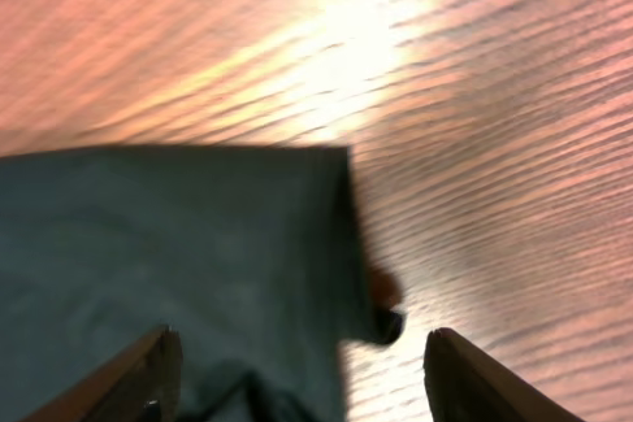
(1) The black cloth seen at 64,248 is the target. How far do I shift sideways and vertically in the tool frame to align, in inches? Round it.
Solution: Left 5 in, down 2 in
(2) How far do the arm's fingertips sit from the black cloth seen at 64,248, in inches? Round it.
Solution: About 8 in
